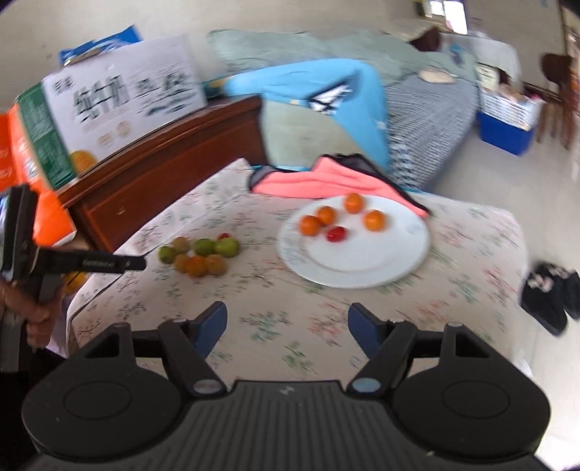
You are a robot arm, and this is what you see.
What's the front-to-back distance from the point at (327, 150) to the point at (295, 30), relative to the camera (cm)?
44.5

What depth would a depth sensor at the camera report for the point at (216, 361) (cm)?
26.6

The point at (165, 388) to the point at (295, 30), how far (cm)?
141.8

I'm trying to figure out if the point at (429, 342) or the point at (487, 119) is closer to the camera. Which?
point at (429, 342)

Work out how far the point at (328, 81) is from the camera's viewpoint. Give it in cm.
44.8

